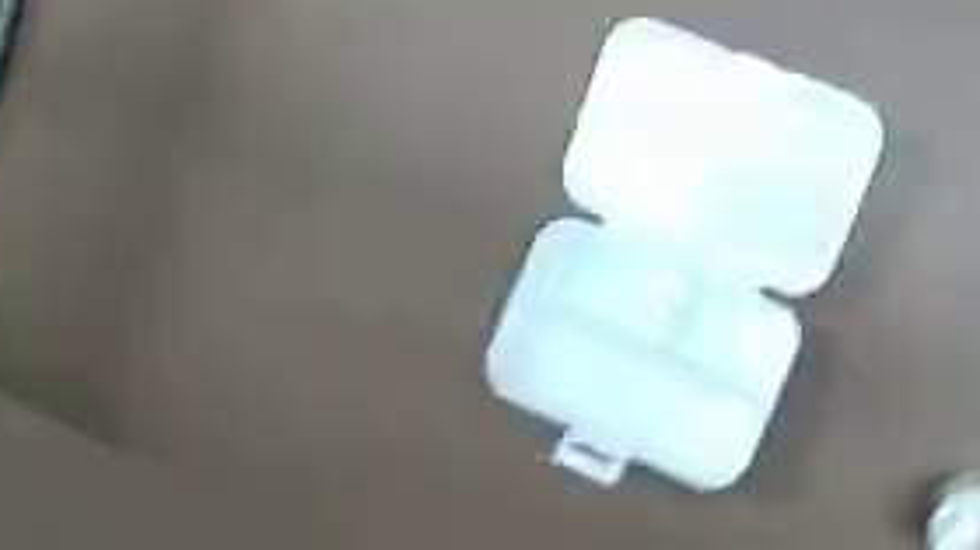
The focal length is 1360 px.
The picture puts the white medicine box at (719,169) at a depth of 0.50 m.
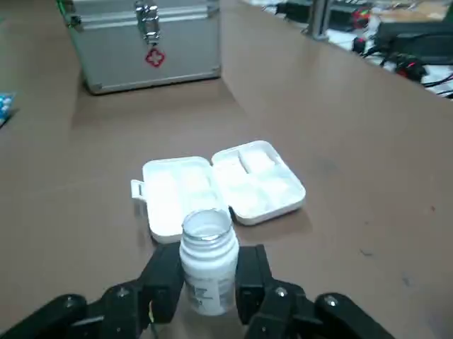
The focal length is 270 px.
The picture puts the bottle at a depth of 0.12 m.
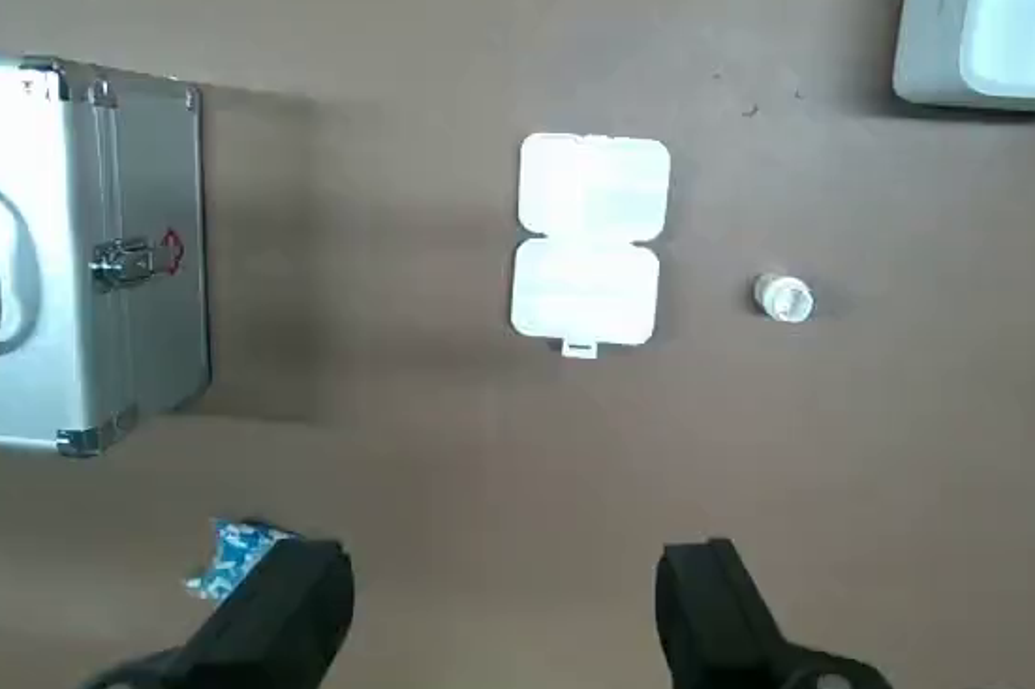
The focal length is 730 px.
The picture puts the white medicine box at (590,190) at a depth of 0.54 m.
